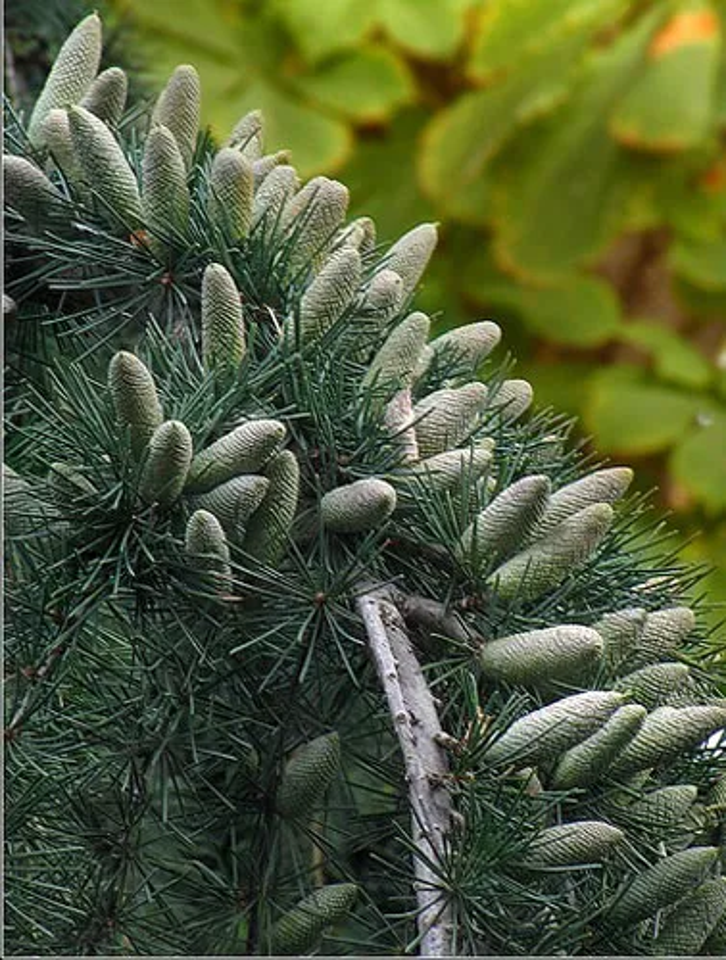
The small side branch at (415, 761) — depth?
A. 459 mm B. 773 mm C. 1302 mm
B
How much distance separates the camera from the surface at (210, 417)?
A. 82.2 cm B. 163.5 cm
A
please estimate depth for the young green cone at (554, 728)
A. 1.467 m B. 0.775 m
B
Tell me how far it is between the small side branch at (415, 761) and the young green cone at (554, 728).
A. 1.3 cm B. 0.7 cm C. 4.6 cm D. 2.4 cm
C
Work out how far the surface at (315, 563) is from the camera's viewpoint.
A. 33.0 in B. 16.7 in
A
